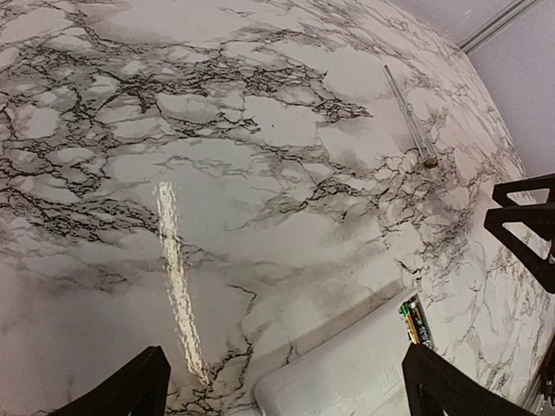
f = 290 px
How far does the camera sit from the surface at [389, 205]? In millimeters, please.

221mm.

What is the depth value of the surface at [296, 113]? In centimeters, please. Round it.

21cm.

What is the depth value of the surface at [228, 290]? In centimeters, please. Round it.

14cm.

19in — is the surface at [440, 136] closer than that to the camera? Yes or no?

Yes.

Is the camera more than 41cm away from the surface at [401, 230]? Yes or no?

No.

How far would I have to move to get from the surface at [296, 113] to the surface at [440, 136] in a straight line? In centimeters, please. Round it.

21cm.

